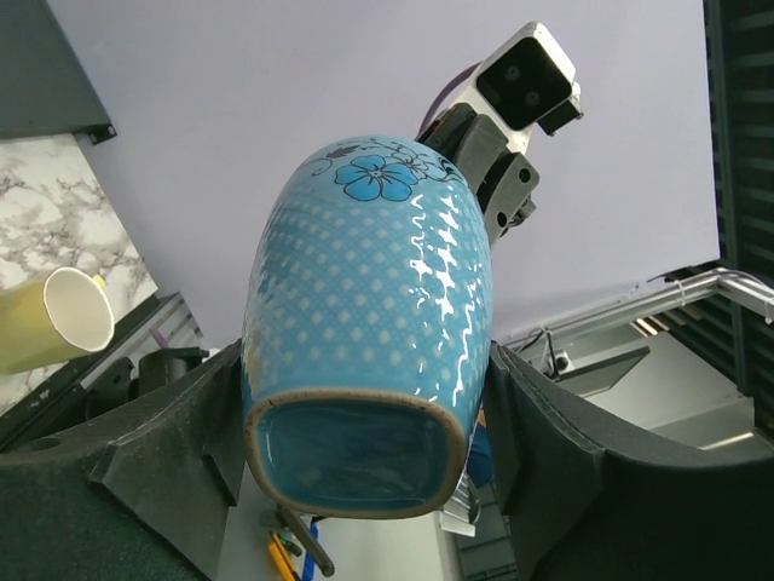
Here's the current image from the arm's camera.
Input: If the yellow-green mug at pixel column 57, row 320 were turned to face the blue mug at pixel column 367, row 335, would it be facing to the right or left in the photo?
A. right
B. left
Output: A
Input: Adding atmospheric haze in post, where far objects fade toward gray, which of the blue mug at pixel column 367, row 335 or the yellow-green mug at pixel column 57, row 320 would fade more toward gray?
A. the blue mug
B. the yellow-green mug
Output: B
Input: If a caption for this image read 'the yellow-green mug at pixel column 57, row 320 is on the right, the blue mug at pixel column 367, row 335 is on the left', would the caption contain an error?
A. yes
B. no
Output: A
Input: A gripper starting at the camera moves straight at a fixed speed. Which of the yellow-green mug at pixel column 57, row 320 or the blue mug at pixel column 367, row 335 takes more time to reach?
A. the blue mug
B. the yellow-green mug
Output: B
